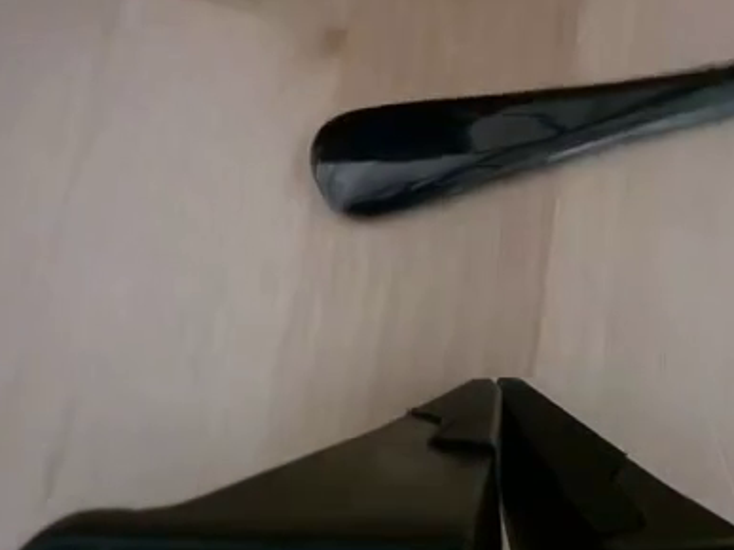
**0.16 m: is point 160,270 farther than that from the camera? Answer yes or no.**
No.

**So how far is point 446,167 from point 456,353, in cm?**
They're about 3.5 cm apart.

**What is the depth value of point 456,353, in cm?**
Point 456,353 sits about 11.3 cm away.

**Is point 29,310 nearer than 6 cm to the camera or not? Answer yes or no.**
No.

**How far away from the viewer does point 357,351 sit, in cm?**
Depth: 11.3 cm.

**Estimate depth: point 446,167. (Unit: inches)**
I'd say 4.6 in.

